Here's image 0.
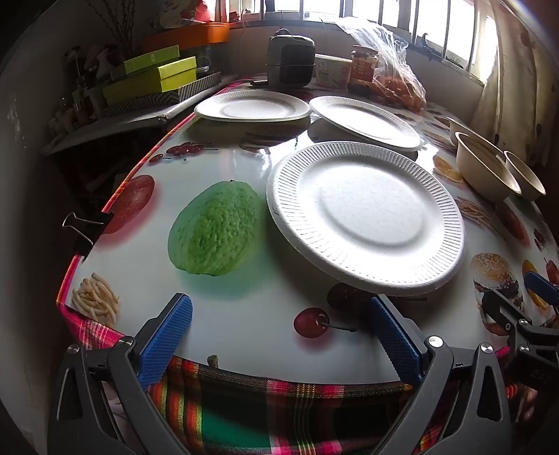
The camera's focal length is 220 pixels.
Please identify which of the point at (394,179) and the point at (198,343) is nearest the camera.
the point at (198,343)
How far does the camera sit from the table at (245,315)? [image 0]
0.110m
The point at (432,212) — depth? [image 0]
0.156m
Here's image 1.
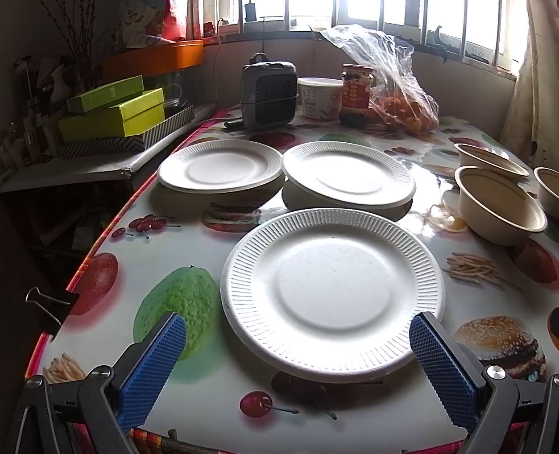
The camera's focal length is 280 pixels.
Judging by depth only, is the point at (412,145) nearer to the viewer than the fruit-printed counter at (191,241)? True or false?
false
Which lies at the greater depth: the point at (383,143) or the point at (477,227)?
the point at (383,143)
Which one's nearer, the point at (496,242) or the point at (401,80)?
the point at (496,242)
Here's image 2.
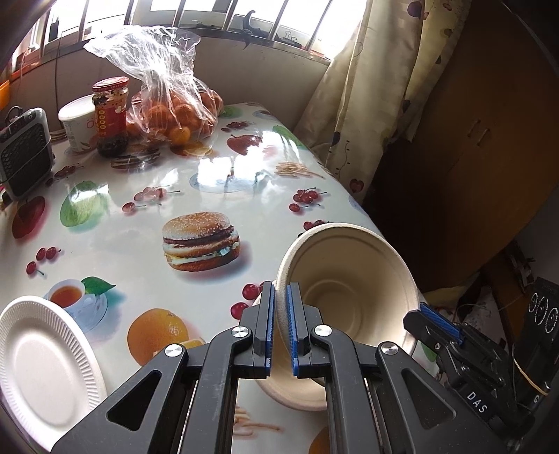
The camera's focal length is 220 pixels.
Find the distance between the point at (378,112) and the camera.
0.443m
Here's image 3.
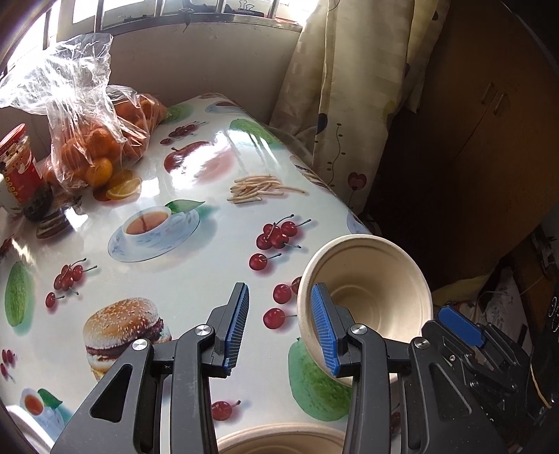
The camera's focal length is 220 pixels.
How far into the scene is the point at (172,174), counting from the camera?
0.251m
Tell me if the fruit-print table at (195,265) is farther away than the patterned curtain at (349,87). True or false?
false
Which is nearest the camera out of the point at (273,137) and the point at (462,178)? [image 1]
the point at (462,178)
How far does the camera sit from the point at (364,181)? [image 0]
0.182m
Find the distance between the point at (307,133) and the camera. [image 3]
0.557m
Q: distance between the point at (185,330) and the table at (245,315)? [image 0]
0.035m
